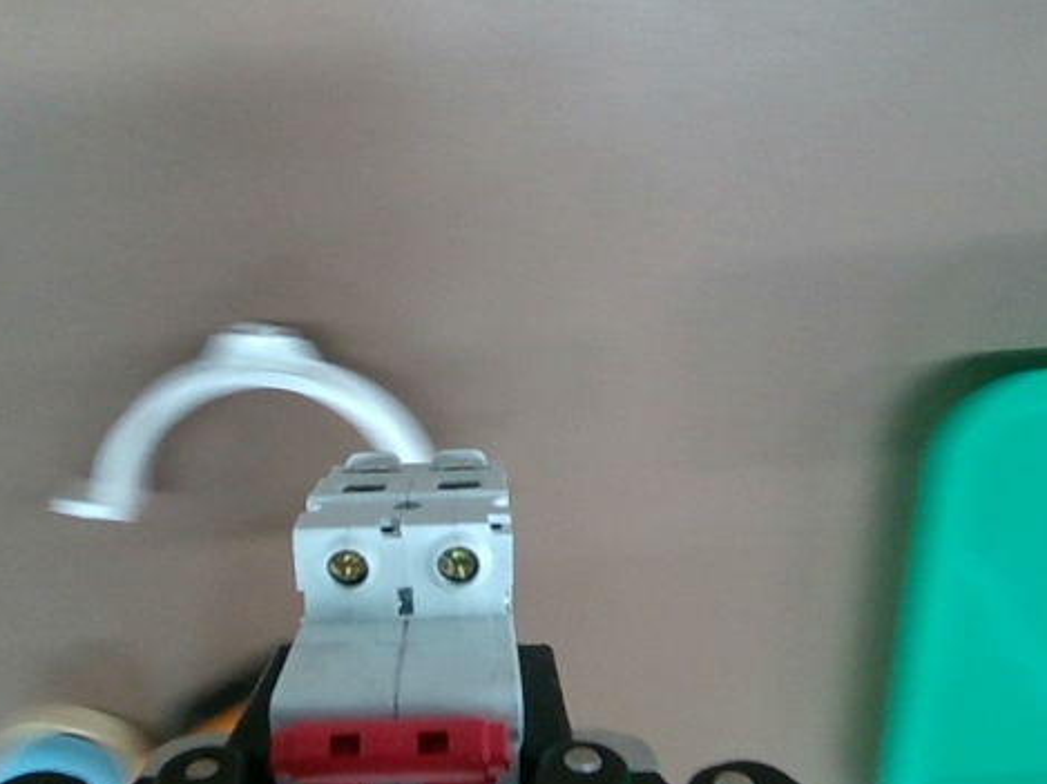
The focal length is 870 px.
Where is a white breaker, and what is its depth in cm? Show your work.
Location: (398, 700)
Edges: (280, 679), (519, 679)
Apparent size = 519 − 280 = 239 px
True size ≈ 3.6 cm
Depth = focal length × true size / apparent size = 870 × 3.6 / 239 = 13.1 cm
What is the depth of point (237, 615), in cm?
36.0
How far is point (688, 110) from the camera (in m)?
0.29
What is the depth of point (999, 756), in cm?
39.3
